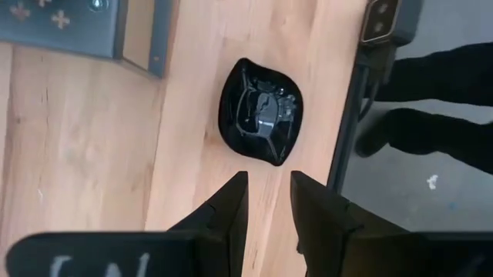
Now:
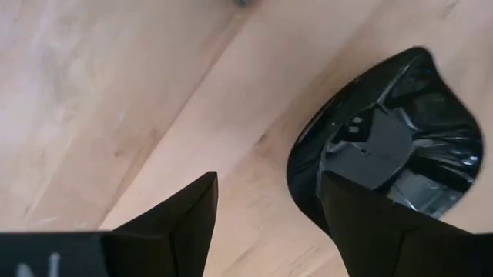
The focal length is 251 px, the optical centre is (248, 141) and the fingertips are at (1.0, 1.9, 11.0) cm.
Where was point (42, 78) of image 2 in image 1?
[71, 169]
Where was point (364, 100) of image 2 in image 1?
[238, 91]
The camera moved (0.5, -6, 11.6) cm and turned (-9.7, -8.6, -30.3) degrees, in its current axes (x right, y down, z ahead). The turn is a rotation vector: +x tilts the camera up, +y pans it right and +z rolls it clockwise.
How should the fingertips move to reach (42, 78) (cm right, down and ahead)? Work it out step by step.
In image 1: (71, 169)
Lens distortion: small
With the camera's turn undone = (71, 169) rotated by (9.7, 8.6, 30.3) degrees = (137, 50)
Parallax in x = 137 - 42 = 95 px
Pixels from centre = 137 - 248 = -111 px
Depth = (focal length * move right - pixels from centre * move ahead) / parallax = (251 * 0.5 - (-111) * 11.6) / 95 = (125.5 - (-1287.6)) / 95 = 1413.1 / 95 = 14.9 cm
Right of the camera: about -12.4 cm
Down from the camera: about -3.8 cm
Offset = (right, down, depth) - fingertips = (-12.4, -3.8, 14.9) - (1.0, 1.9, 11.0) = (-13.4, -5.7, 3.9) cm
Between the fingers? no
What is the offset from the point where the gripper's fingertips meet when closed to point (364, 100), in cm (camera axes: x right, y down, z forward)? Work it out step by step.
In image 1: (238, 91)
Lens distortion: small
With the camera's turn undone = (238, 91) rotated by (9.7, 8.6, 30.3) degrees = (314, 58)
Parallax in x = 314 - 364 = -50 px
Pixels from centre = 314 - 248 = 66 px
Depth = (focal length * move right - pixels from centre * move ahead) / parallax = (251 * 0.5 - 66 * 11.6) / (-50) = (125.5 - 765.6) / (-50) = -640.1 / (-50) = 12.8 cm
Right of the camera = (x - centre x) * depth / focal length = (364 - 248) * 12.8 / 251 = 5.9 cm
Down from the camera = (y - centre y) * depth / focal length = (100 - 141) * 12.8 / 251 = -2.1 cm
Offset = (right, down, depth) - fingertips = (5.9, -2.1, 12.8) - (1.0, 1.9, 11.0) = (4.9, -4.0, 1.8) cm
Between the fingers? no
